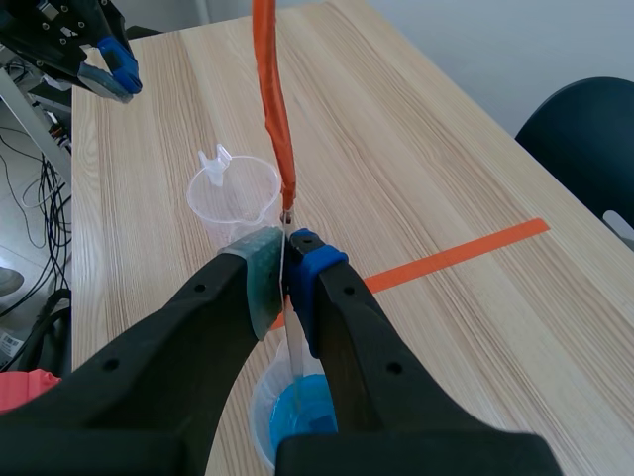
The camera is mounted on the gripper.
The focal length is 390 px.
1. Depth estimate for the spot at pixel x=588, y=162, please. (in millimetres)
536 mm or so.
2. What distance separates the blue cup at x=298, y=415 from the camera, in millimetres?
Maybe 325 mm.
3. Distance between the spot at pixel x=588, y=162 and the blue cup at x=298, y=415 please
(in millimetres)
My estimate is 513 mm.
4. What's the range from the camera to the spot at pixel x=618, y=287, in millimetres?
About 406 mm from the camera.
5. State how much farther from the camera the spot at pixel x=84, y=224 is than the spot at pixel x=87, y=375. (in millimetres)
It's 419 mm deeper.
